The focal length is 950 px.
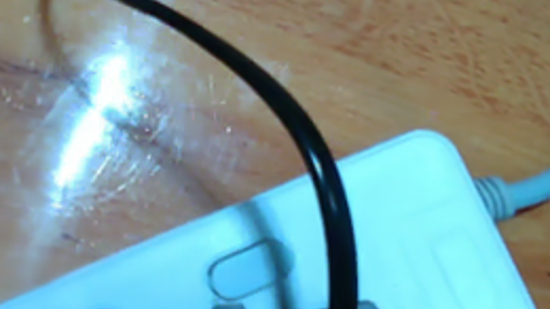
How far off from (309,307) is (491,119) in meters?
0.099

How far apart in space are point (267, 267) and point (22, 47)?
4.01 inches

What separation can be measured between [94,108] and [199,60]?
3.2cm

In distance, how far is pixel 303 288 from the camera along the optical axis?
0.199 m

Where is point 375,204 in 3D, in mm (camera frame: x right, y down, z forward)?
(20, 10, 204)

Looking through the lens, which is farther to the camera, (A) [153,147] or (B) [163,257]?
(A) [153,147]

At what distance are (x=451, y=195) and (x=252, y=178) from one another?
6.8 centimetres

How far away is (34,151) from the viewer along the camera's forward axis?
252 millimetres

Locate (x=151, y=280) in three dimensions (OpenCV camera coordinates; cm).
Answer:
(-2.5, 2.6, 19.5)

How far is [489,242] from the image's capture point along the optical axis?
205 millimetres

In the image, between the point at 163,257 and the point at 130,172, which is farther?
the point at 130,172

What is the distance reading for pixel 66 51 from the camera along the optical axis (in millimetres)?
257

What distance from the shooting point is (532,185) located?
0.865 feet

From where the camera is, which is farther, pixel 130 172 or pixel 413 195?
pixel 130 172

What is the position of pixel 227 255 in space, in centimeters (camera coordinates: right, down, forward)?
(-1.0, 2.1, 20.0)

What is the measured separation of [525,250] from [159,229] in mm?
97

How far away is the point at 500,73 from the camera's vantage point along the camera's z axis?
10.83 inches

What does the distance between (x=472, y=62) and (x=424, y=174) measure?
0.076 meters

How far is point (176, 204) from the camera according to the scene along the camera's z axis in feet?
0.840

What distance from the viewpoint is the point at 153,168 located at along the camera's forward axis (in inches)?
10.09

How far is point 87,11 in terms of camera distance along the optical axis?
0.259m
